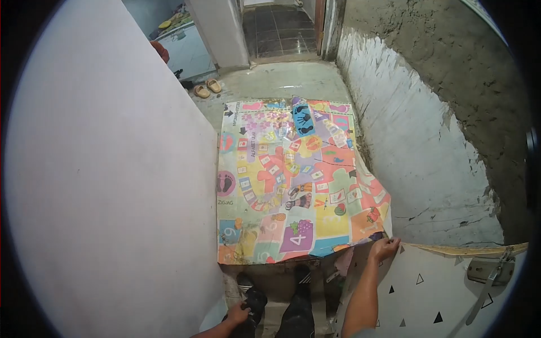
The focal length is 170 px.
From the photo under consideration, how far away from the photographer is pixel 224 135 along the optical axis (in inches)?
58.44

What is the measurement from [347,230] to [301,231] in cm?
25.3

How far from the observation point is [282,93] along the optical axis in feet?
5.30

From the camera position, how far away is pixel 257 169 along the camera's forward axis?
1.39 m

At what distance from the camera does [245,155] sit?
1.44 meters

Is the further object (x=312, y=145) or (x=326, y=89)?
(x=326, y=89)

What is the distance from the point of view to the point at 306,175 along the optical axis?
3.852 ft

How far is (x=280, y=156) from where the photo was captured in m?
1.38

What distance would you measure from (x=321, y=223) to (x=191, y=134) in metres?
0.96

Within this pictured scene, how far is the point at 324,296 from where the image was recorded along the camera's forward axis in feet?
3.31

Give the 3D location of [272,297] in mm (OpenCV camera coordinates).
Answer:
(4, 940, 1044)

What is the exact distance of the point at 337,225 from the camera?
832 millimetres

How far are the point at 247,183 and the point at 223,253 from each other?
0.57 m

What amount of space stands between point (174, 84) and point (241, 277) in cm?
133.3

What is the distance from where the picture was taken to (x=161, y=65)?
25.83 inches

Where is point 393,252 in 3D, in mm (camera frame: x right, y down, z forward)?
(436, 292, 458)

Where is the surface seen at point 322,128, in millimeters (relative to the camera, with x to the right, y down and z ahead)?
(403, -336, 1329)

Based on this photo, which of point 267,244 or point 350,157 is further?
point 350,157

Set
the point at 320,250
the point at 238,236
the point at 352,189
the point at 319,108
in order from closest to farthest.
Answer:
the point at 320,250 < the point at 352,189 < the point at 238,236 < the point at 319,108

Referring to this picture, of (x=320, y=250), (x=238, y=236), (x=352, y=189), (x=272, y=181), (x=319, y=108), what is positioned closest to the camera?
(x=320, y=250)

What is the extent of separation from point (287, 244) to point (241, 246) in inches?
13.43

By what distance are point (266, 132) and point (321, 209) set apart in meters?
0.82

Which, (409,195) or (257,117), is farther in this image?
(257,117)
